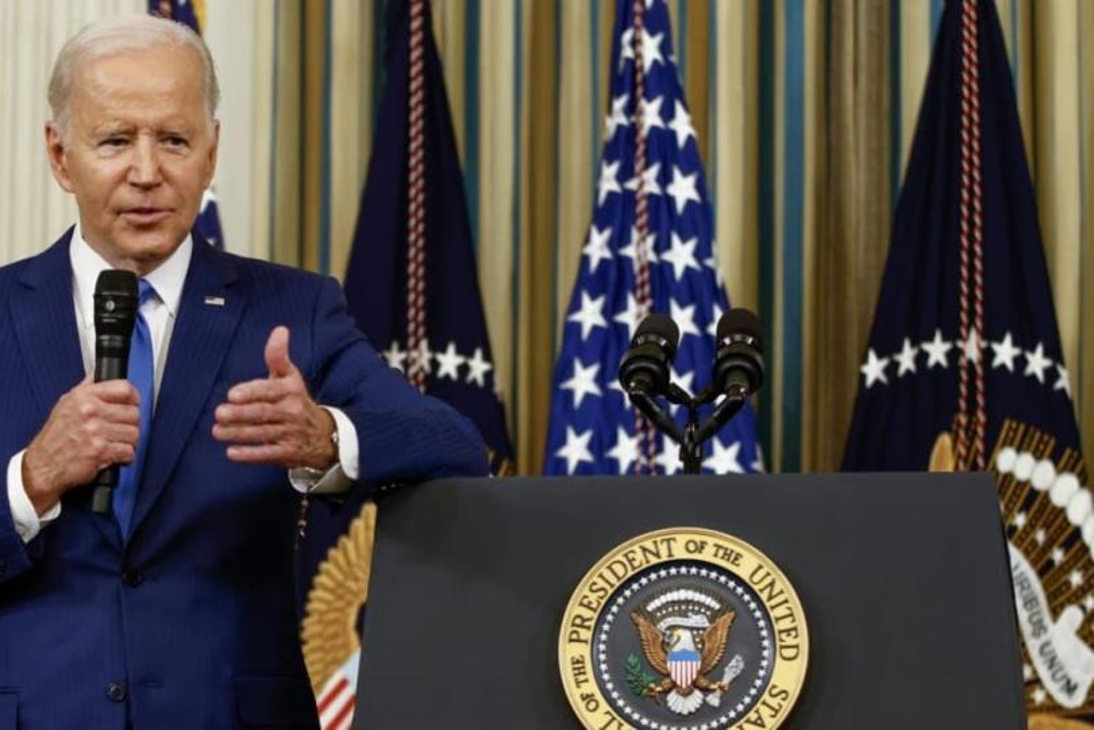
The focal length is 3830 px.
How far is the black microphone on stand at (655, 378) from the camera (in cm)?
515.2
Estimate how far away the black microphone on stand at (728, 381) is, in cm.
516.0
